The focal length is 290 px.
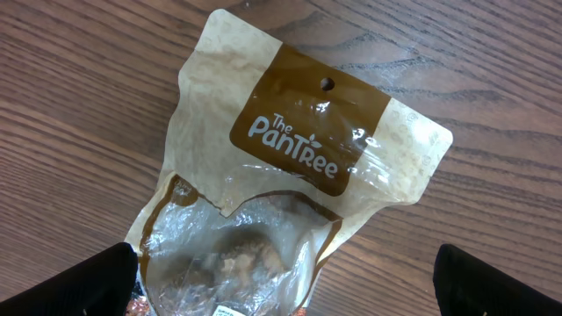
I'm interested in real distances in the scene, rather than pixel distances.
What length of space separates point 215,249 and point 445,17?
0.193 m

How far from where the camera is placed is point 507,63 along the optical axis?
6.39 inches

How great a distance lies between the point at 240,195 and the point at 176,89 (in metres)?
0.076

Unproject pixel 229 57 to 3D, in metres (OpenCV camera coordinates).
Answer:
(-0.030, -0.058, 0.162)

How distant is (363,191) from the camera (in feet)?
0.519

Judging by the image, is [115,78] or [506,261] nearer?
[115,78]

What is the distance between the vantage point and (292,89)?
0.157m

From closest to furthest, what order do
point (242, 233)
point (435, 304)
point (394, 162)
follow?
1. point (394, 162)
2. point (242, 233)
3. point (435, 304)

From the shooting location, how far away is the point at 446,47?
161 millimetres

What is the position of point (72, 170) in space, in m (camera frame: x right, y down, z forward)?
(-0.144, 0.008, 0.194)

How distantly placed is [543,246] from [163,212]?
25.9 centimetres

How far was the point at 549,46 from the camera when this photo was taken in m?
0.159

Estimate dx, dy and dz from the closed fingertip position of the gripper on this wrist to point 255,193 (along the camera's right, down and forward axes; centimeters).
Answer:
(-1.4, -1.3, 7.2)

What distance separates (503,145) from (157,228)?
0.750ft

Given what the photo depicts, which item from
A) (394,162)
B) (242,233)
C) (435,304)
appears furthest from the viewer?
(435,304)

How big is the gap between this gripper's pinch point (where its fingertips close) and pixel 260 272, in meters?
0.093

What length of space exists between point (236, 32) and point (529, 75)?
171 millimetres

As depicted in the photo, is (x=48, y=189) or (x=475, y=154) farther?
(x=48, y=189)

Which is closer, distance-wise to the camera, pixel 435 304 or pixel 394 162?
pixel 394 162

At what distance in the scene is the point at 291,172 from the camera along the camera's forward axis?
0.156 meters

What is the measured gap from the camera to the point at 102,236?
20.8 centimetres

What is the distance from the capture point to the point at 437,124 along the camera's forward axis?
173 millimetres

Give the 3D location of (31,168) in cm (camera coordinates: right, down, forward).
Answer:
(-17.4, 0.7, 19.5)

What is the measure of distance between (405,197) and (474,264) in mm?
87

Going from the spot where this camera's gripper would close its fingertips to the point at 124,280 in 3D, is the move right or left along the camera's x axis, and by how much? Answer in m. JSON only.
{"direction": "left", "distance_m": 0.045}

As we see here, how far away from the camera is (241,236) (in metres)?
0.180

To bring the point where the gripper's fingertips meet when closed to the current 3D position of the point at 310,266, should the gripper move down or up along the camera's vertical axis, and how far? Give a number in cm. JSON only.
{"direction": "down", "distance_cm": 3.8}
